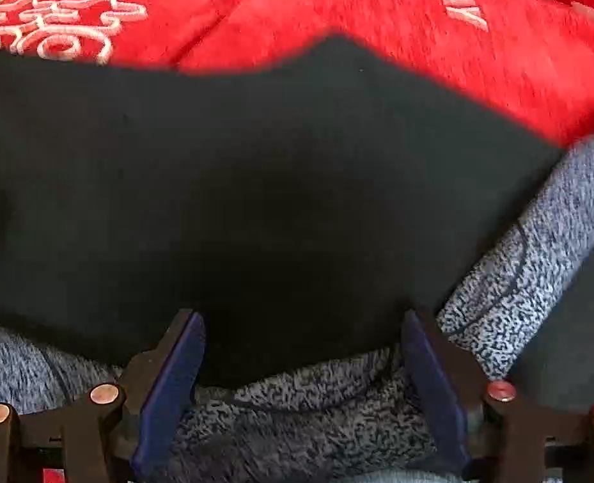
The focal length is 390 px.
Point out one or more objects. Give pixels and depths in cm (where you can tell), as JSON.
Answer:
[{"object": "pants", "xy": [217, 196], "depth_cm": 14.2}, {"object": "speckled blue-grey band", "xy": [300, 427]}]

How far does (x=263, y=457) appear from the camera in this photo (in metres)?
0.11

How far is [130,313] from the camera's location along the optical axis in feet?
0.42

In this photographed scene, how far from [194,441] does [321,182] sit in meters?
0.10

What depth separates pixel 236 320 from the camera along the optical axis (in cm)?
12.6

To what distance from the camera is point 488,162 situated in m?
0.14

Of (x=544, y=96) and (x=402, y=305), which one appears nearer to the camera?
(x=402, y=305)

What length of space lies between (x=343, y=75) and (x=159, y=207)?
92 millimetres

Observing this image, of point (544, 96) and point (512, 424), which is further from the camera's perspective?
point (544, 96)

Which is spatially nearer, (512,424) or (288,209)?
(512,424)

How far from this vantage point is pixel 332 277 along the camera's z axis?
130 mm

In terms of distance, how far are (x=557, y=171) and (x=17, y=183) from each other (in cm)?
22.9

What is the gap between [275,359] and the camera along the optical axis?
121 mm

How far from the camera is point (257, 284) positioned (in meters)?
0.13

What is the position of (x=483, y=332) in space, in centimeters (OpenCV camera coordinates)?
(5.8, 2.9, 11.2)

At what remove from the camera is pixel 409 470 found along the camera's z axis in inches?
4.27

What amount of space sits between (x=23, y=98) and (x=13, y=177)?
50 millimetres

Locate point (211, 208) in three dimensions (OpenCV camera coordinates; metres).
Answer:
(-0.031, -0.012, 0.140)
